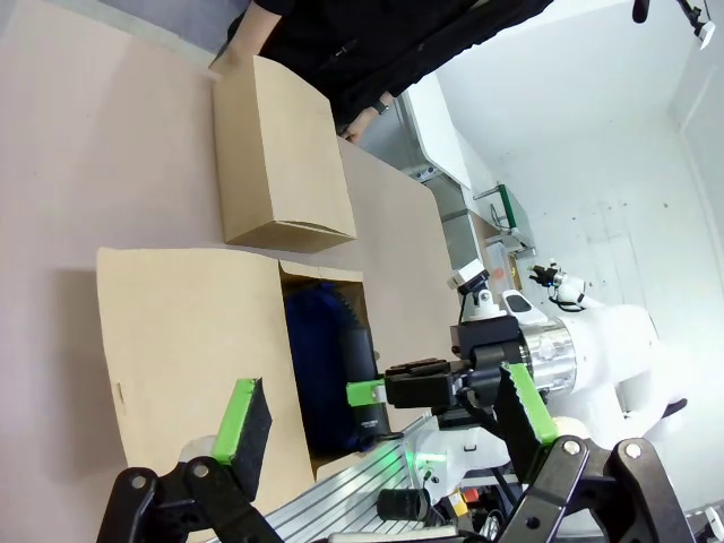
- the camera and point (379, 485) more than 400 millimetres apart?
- yes
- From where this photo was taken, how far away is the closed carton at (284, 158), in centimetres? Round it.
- That's 48 centimetres.
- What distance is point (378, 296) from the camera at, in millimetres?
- 794 millimetres from the camera.
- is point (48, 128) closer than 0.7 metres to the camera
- yes
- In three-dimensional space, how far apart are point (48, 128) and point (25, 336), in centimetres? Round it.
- 20 centimetres
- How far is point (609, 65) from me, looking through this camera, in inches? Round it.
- The depth is 89 inches.
